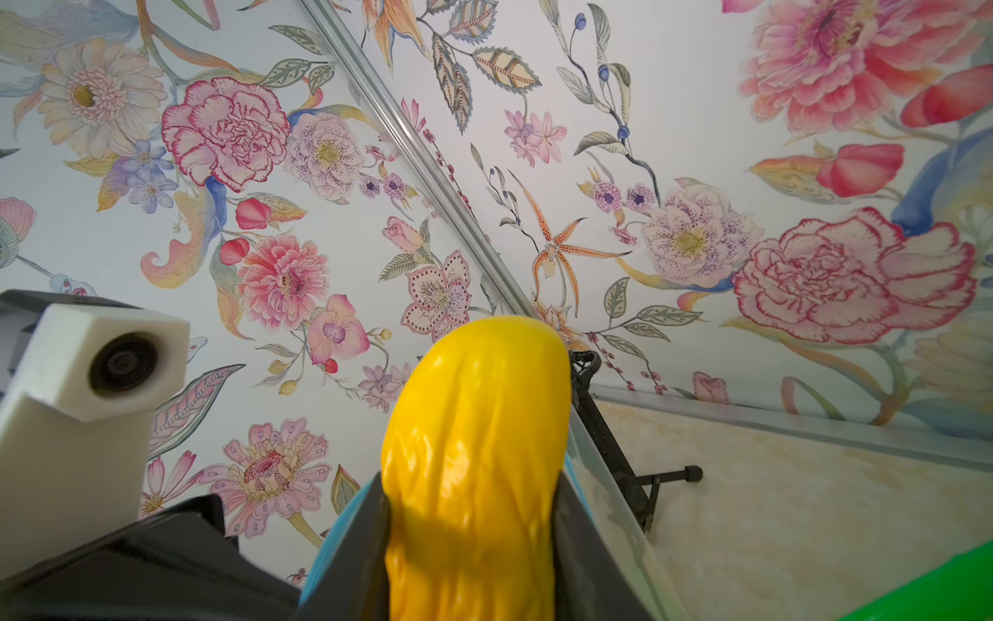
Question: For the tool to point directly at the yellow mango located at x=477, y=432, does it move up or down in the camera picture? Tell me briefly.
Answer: Up from the camera's view.

